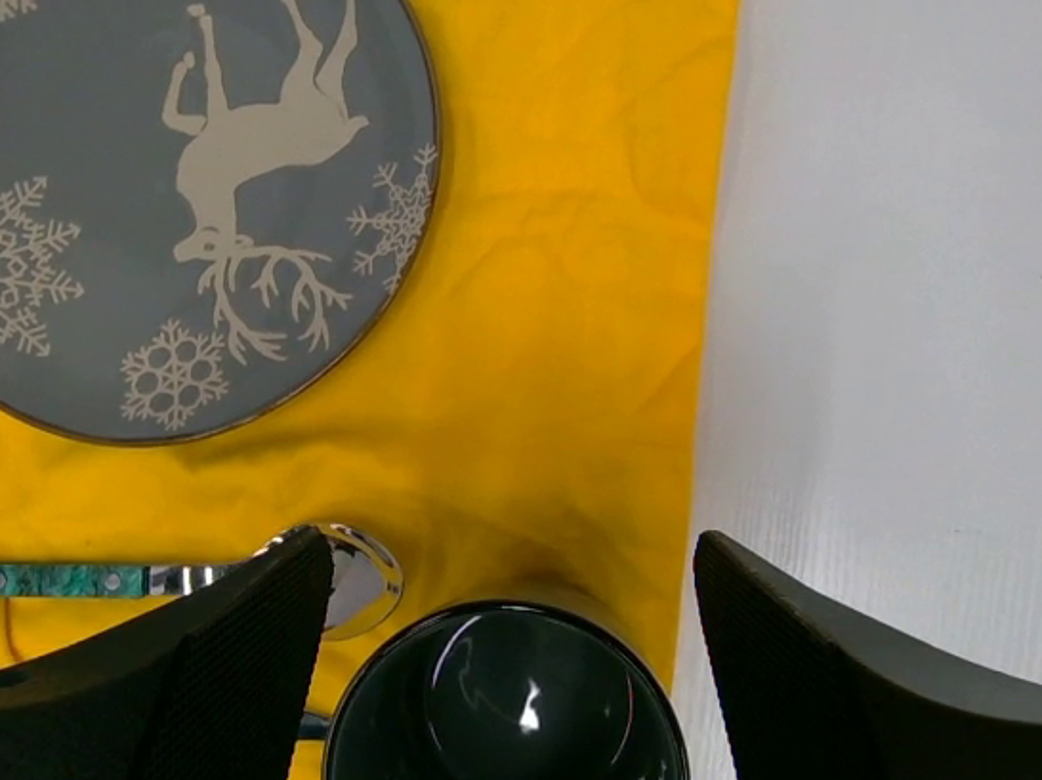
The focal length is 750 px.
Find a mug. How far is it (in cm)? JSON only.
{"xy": [508, 761], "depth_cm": 25.5}
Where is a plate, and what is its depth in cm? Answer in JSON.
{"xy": [168, 199], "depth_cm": 27.8}
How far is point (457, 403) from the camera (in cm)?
26.6
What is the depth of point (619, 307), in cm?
26.1
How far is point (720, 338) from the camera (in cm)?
26.4
